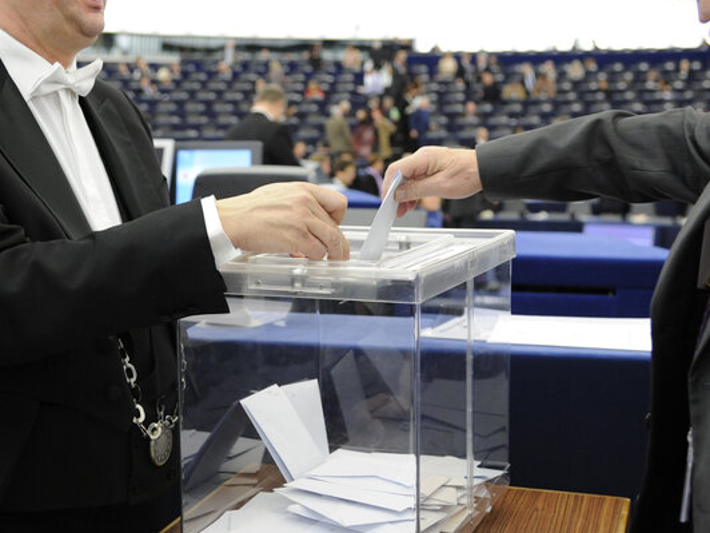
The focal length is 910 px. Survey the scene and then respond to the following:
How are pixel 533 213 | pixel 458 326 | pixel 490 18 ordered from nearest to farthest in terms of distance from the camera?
pixel 458 326 < pixel 533 213 < pixel 490 18

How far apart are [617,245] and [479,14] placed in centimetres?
2081

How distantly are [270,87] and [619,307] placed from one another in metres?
4.87

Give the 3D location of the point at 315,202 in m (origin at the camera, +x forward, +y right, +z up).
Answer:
(1.05, -0.05, 0.07)

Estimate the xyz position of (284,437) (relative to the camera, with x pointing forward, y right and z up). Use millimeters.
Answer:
(1021, -79, -192)

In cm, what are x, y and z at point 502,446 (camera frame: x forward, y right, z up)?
(131, 21, -26)

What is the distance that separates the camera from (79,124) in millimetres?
1397

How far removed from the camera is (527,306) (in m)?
2.80

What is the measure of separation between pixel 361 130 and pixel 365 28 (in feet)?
39.5

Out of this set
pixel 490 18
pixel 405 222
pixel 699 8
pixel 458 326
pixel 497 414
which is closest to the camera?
pixel 699 8

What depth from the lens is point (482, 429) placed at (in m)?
1.18

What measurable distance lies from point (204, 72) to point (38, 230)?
17816 mm

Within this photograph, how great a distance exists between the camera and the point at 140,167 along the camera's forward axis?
4.83ft

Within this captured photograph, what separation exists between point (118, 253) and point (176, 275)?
0.08 m

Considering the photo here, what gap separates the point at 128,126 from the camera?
152 cm

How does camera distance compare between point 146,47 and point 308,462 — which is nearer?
point 308,462

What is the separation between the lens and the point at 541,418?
5.05ft

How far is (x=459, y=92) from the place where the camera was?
1563 cm

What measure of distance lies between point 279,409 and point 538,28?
899 inches

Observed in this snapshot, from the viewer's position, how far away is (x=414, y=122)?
43.1ft

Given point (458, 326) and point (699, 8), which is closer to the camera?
point (699, 8)

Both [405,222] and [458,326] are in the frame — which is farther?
[405,222]

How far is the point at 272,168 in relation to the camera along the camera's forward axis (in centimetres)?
293
